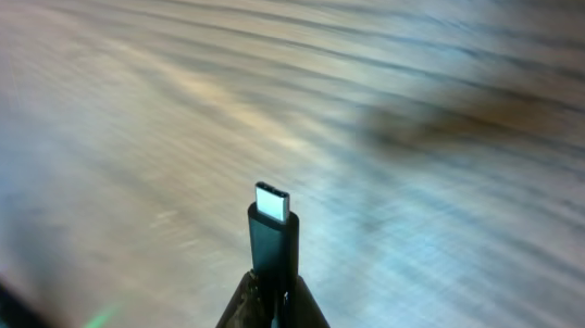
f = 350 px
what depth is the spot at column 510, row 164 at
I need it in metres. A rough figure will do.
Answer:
0.10
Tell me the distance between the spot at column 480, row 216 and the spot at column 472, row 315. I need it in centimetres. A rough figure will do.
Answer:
4
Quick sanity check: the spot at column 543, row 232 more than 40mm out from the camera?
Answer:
yep
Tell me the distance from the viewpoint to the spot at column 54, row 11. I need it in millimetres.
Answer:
168
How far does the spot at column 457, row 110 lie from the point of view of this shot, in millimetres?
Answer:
99
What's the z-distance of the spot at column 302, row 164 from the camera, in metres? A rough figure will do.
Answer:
0.13
